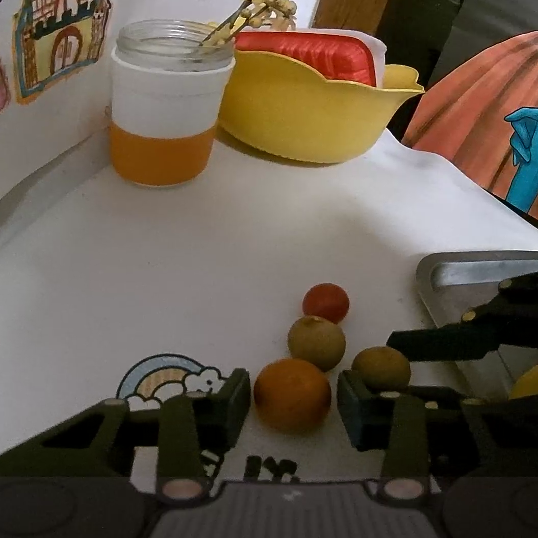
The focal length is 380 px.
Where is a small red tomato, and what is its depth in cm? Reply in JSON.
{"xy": [326, 302], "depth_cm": 19.3}
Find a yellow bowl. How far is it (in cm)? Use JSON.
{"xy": [315, 118], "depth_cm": 26.0}
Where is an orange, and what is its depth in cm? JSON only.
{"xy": [292, 394], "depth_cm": 14.8}
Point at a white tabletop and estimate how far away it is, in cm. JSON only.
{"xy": [198, 261], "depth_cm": 21.2}
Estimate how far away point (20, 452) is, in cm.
5.9
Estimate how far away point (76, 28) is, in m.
0.149
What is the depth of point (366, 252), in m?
0.261
